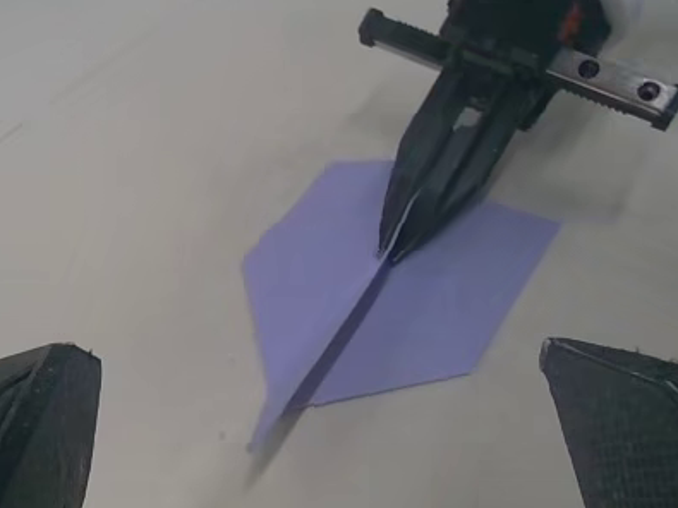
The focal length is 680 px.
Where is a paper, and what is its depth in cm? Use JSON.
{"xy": [433, 314], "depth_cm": 23.3}
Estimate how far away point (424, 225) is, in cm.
24.4
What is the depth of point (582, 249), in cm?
24.3
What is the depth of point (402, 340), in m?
0.228
